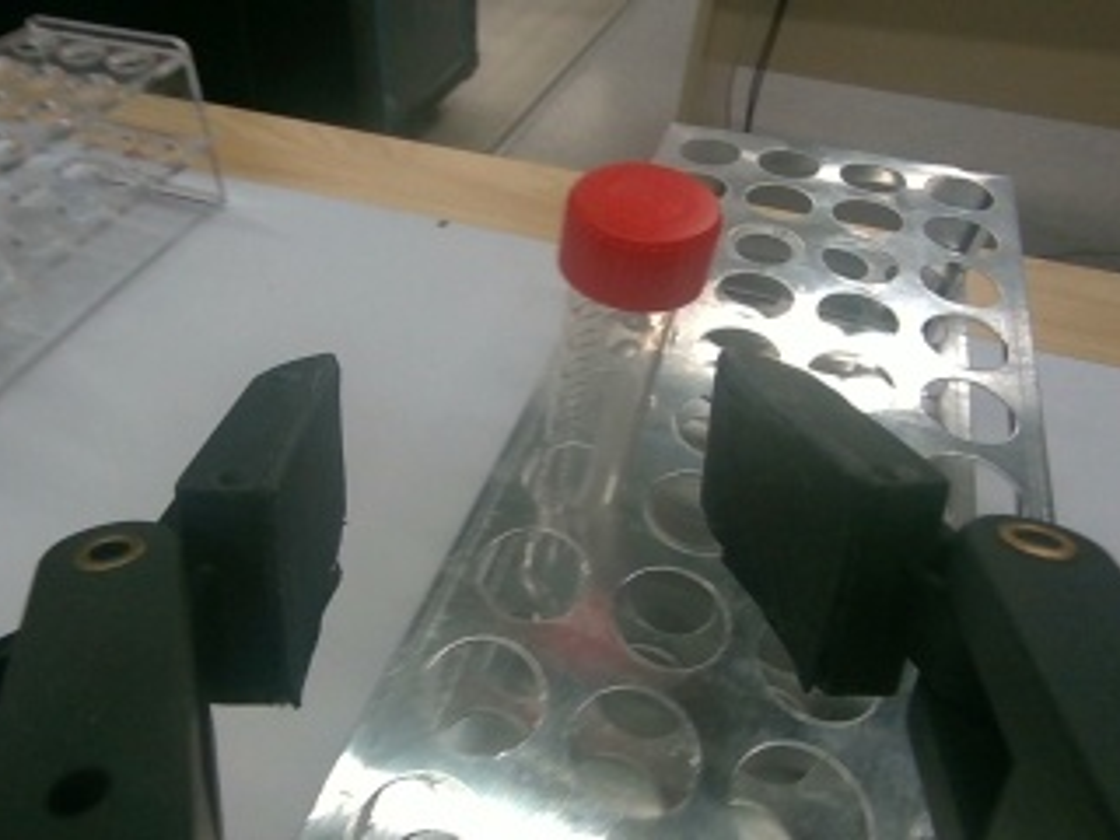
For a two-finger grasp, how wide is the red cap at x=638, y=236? Roughly 0.020 m
